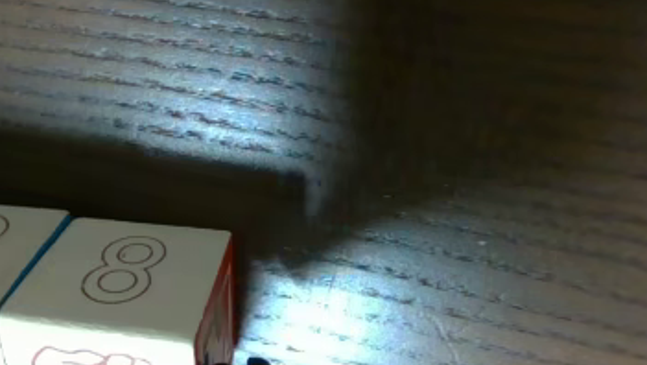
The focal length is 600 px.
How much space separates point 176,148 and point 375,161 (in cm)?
3.3

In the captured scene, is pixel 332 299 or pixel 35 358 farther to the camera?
pixel 332 299

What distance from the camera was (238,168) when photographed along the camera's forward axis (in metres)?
0.100

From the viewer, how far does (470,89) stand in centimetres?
9.0

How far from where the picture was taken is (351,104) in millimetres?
93

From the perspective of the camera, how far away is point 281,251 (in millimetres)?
105

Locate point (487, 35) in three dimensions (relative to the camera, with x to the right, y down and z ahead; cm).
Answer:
(2.2, -2.0, 8.7)

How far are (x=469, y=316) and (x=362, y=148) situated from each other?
35 millimetres

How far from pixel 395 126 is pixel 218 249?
3.5cm

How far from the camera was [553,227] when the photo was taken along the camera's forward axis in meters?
0.097

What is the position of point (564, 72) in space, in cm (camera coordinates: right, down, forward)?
(3.2, -1.5, 8.8)

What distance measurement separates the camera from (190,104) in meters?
0.096

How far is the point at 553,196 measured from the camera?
0.095 meters

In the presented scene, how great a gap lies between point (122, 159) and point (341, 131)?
1.53 inches

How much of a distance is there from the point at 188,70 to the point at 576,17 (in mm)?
55

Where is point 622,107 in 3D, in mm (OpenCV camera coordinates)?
(40, -10, 89)

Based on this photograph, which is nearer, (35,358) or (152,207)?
(35,358)

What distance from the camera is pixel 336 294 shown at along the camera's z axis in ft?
0.353

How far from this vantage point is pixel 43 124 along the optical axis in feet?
0.331

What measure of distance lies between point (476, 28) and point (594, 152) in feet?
0.081
